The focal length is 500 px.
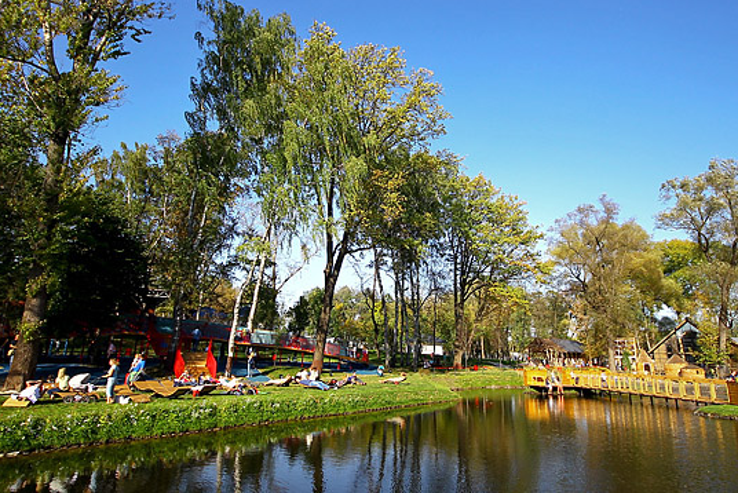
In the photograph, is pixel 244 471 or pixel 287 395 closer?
pixel 244 471

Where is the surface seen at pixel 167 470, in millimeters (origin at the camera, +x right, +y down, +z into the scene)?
(-4765, 5285, 12054)

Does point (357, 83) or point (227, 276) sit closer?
point (357, 83)

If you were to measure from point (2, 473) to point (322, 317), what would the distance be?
64.9ft

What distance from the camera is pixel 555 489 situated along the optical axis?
1142 cm

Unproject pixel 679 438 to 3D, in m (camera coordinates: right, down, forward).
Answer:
(11.21, 6.91, 17.99)

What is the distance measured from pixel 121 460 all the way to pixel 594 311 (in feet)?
149

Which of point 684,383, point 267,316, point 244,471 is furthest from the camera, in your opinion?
point 267,316

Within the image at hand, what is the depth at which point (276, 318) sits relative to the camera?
5816cm

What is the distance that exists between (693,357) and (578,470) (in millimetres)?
55506

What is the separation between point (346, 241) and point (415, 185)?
28.0 ft

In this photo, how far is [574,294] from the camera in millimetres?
51317

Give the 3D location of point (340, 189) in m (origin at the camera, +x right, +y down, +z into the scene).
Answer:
(-1.60, -3.33, 28.80)

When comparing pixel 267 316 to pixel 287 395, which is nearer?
pixel 287 395

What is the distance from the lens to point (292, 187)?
27281mm

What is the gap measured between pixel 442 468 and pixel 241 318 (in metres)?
42.1

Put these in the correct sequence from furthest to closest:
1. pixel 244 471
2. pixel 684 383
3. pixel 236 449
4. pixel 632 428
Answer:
1. pixel 684 383
2. pixel 632 428
3. pixel 236 449
4. pixel 244 471

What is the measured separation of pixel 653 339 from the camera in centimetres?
6751

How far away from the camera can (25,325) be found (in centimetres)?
1625

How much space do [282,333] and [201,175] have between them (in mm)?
14819

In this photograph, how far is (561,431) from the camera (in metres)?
20.0

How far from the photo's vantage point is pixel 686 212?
135ft

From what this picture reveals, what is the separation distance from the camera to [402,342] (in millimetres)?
59078
